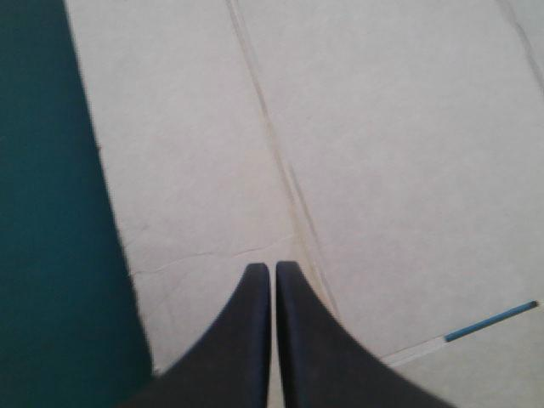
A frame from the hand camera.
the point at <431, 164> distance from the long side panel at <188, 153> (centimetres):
14.7
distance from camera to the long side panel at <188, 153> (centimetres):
24.9
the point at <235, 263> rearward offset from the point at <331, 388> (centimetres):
17.7
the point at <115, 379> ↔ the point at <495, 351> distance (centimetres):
20.9
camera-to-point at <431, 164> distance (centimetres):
25.7
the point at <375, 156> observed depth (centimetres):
25.5
